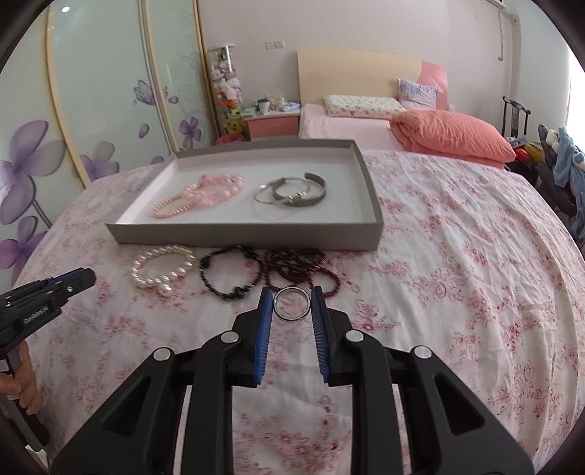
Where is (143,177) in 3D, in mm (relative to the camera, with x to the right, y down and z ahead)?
(-308, -125, 383)

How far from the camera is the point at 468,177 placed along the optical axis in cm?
29.5

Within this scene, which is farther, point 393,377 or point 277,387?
point 277,387

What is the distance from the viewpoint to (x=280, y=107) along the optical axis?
1.721 m

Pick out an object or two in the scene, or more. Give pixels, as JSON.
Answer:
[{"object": "silver ring", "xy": [291, 309]}, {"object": "dark bead bracelets", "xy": [263, 270]}]

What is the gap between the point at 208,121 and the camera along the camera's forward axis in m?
1.847

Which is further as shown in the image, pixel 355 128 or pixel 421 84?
pixel 421 84

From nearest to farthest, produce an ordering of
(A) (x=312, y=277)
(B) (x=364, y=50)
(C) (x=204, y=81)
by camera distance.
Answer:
(A) (x=312, y=277)
(B) (x=364, y=50)
(C) (x=204, y=81)

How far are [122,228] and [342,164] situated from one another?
1.025 feet

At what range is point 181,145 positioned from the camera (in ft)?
4.798

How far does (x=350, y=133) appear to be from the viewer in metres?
1.229

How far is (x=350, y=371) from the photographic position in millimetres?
64

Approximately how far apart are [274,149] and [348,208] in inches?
6.84

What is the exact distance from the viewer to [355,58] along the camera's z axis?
1.460 meters

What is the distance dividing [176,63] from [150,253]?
5.867 ft

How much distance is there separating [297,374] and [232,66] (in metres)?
2.170

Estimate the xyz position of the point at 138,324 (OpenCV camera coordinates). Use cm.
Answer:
(-13.7, 7.8, 15.6)

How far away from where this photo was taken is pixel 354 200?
0.837 feet
